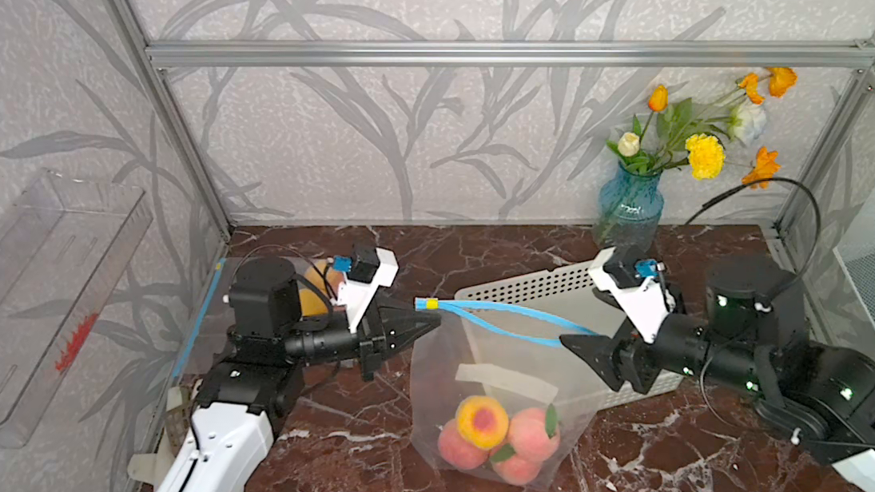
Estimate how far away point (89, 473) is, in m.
0.860
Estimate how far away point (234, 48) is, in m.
0.962
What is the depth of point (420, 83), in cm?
102.9
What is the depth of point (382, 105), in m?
1.065
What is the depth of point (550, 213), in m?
1.265
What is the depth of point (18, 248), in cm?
73.1
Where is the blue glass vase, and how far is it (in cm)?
(628, 210), 110.2 cm
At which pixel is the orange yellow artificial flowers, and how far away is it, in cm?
(694, 138), 94.6 cm
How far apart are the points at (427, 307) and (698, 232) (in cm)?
76.6
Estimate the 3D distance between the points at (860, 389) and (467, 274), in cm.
77.5
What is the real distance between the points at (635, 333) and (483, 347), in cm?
41.6
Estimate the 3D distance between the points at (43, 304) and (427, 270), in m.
0.615
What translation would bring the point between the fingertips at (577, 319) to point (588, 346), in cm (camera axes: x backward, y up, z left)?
7.0, -2.1, 0.1
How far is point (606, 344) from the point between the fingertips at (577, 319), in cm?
9.0
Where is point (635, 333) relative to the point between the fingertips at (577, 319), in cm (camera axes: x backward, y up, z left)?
9.3, -0.7, -3.9
